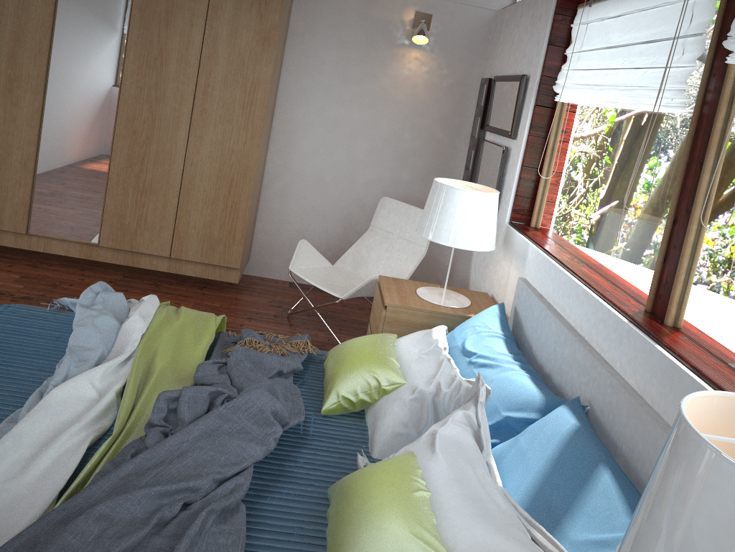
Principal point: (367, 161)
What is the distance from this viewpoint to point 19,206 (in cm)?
382

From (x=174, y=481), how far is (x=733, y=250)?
162 cm

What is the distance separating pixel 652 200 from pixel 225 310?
2.58 meters

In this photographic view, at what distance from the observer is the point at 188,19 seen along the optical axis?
374cm

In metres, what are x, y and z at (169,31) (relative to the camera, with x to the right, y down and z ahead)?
(-1.19, -0.78, 3.74)

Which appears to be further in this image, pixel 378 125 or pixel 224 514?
pixel 378 125

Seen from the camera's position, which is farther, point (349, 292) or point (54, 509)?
point (349, 292)

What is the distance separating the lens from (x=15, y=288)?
3.58 metres

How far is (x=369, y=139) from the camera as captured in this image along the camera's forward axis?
449cm

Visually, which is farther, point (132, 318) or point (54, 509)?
point (132, 318)

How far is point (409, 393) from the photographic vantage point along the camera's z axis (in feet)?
7.15

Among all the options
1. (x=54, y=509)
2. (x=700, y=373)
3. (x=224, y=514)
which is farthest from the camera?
(x=700, y=373)

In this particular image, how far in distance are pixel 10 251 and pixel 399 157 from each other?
2.69 meters

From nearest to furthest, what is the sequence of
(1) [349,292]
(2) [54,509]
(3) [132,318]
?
1. (2) [54,509]
2. (3) [132,318]
3. (1) [349,292]

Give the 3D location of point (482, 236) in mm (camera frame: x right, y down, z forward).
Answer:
(548, 354, 2978)

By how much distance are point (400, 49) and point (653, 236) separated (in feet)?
8.47

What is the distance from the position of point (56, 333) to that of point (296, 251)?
63.2 inches

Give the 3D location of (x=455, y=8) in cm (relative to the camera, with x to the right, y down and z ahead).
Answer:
(62, -108, 441)

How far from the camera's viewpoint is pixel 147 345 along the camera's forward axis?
2369 millimetres

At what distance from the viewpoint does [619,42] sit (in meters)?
2.64

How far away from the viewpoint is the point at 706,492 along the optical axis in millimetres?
818

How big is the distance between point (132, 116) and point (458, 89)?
7.21 feet

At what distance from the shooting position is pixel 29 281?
3715mm
